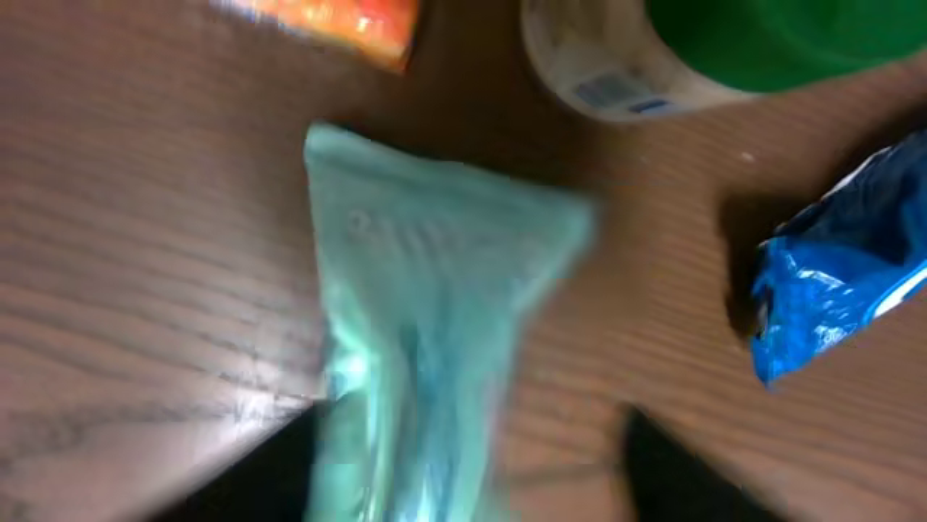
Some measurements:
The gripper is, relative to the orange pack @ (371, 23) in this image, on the right.
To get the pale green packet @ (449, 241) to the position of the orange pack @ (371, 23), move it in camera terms 2.1 cm to the left, 5.9 cm up and 2.6 cm back.
